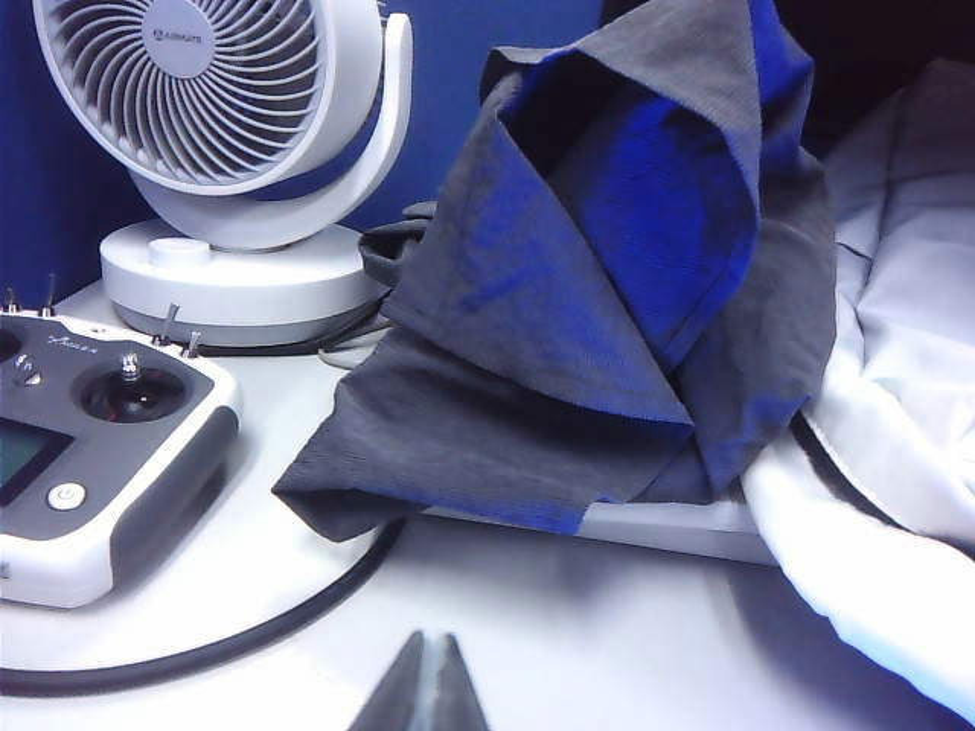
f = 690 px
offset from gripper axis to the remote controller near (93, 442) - 16.9 cm to the left; 9.5 cm down
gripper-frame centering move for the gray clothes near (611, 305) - 5.3 cm to the right; 3.5 cm down
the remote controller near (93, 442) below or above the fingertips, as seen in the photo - above
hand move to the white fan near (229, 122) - 16.9 cm to the left; 0.1 cm up; 40.0 cm forward
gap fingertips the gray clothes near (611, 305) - 20.5 cm
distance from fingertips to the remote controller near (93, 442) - 26.5 cm
